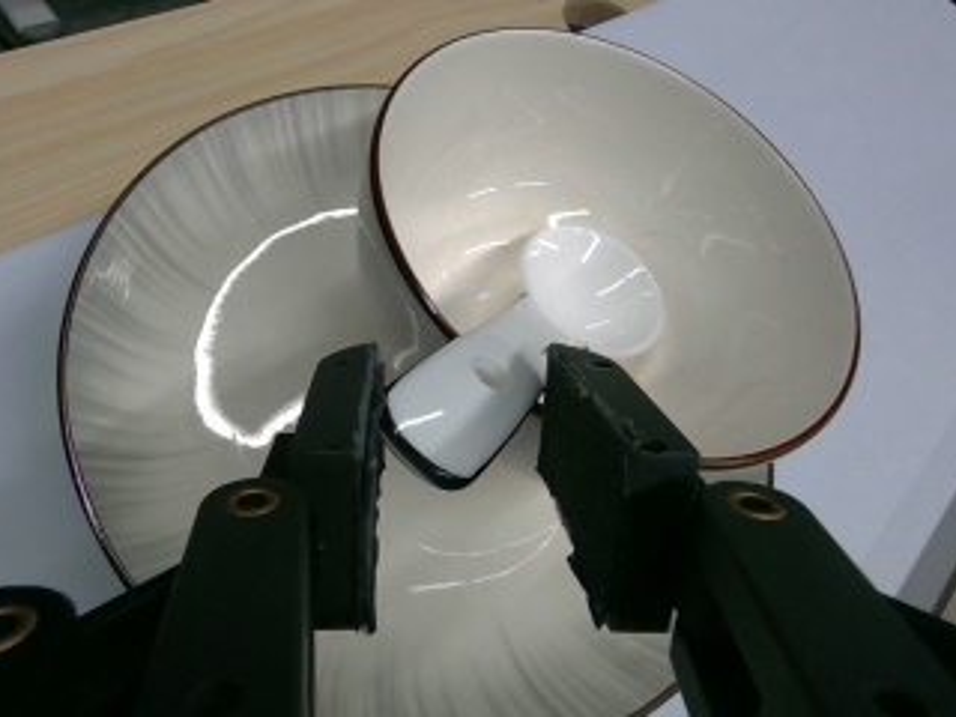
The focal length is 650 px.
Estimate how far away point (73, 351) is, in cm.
13.8
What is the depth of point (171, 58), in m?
0.256
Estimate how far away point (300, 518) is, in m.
0.067
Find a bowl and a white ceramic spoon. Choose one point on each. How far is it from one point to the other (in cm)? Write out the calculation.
Bowl: pixel (545, 132), depth ~ 17.4 cm
White ceramic spoon: pixel (575, 267), depth ~ 17.0 cm
Offset across the image ~ 3.7 cm
Depth offset = 17.4 - 17.0 = 0.4 cm
Straight-line distance = sqrt(offset across the image**2 + depth offset**2) = sqrt(3.7**2 + 0.4**2) = 3.7 cm
